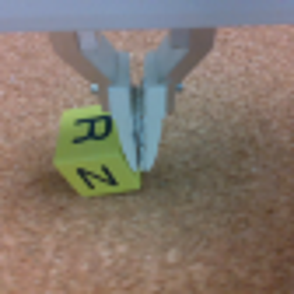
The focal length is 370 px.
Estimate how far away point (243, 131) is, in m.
0.222
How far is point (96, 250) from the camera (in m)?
0.185
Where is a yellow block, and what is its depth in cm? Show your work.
Position in the image: (89, 155)
Edge pixels: (69, 109), (107, 192)
Size in the image = sqrt((107 - 69)**2 + (192 - 109)**2) = 91 px
Actual size ~ 4.7 cm
Depth = focal length * actual size / size in the image = 370 * 4.7 / 91 = 19.1 cm
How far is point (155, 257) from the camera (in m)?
0.181
